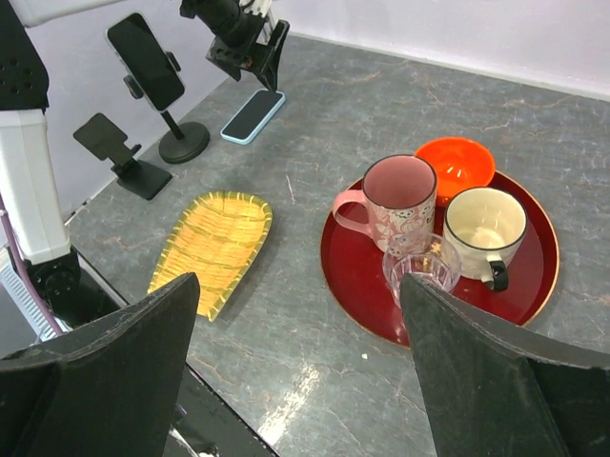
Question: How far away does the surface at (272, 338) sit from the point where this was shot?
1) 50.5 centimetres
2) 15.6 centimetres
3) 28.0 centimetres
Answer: 1)

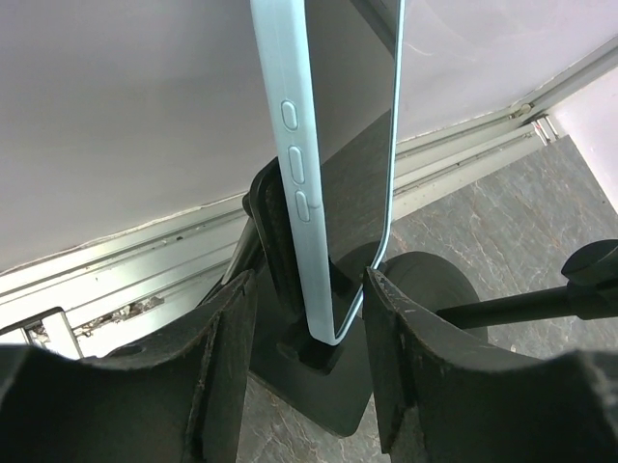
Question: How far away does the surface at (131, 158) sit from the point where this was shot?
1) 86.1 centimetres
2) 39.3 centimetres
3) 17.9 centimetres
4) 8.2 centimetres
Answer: 3)

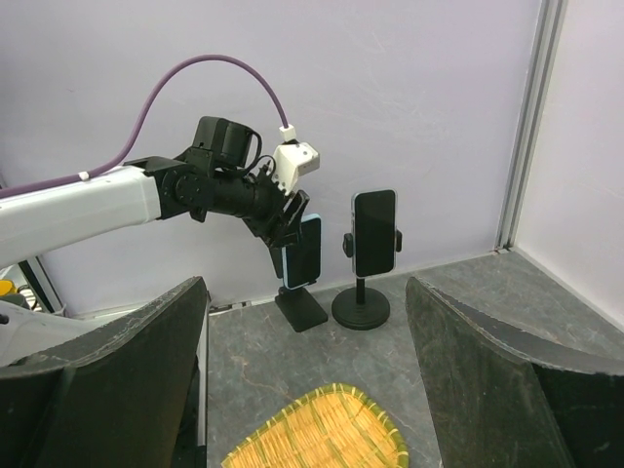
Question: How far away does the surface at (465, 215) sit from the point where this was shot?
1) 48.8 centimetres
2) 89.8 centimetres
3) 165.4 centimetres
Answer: 2)

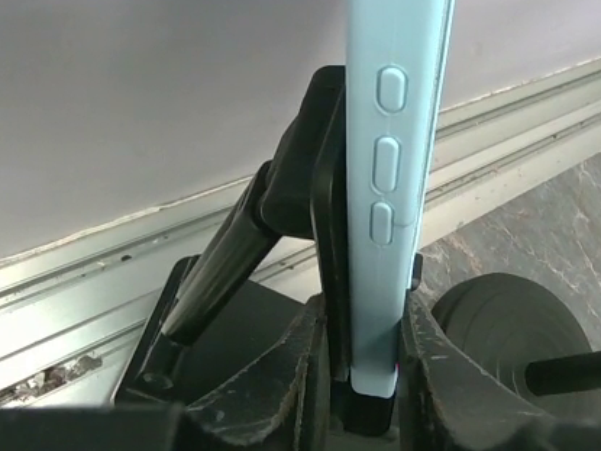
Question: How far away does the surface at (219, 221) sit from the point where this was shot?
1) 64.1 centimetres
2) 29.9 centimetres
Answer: 2)

